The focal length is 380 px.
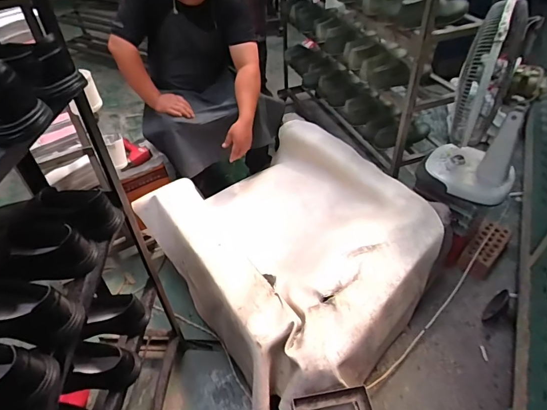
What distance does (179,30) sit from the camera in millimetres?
1460

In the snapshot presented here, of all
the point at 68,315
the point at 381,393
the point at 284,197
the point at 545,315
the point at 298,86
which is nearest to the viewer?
the point at 68,315

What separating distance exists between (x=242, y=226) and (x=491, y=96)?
34.17 inches

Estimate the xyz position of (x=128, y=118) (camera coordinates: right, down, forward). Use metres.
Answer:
(-0.921, -0.550, 2.377)

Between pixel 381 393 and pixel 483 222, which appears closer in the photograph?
pixel 381 393

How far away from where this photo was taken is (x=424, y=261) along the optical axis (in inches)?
46.48

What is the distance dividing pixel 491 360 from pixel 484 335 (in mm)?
88

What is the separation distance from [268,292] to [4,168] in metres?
0.728

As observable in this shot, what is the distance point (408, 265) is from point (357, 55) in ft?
2.784

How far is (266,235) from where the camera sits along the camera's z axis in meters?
1.310

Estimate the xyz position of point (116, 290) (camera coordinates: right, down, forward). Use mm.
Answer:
(-628, 341, 1497)

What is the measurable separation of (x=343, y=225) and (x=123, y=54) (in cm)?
101.7

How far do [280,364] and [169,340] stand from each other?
0.423m

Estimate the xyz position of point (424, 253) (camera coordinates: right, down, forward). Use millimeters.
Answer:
(454, 146, 1165)

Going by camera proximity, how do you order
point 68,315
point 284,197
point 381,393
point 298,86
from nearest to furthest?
point 68,315, point 381,393, point 284,197, point 298,86

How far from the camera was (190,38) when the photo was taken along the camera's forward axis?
4.814ft

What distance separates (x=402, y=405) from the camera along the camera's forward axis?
3.932 ft

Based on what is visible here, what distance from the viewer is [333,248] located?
1.246 m

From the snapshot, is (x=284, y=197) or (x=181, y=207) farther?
(x=284, y=197)

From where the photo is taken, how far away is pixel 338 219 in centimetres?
134.5

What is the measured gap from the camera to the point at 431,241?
1.191 meters

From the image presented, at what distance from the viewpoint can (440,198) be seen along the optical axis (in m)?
1.369

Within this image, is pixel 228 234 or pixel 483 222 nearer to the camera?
pixel 228 234
